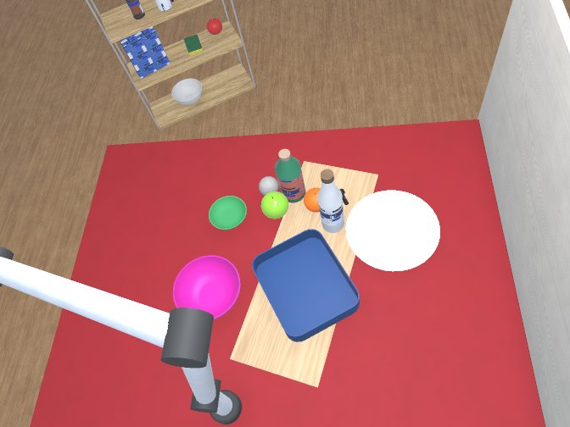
The bottle at (290, 176) or the spot at (231, 400): which one is farther away from the camera?
the bottle at (290, 176)
Any idea how far the bowl at (208, 285) is from the bottle at (290, 176) (m)?
0.4 m
How far away from the viewer does the spot at (181, 169) sit (m)?
1.5 m
The ball at (268, 185) is how far from the camera (m)?
1.3 m
depth of the bowl at (208, 285)
[m]
1.2 m
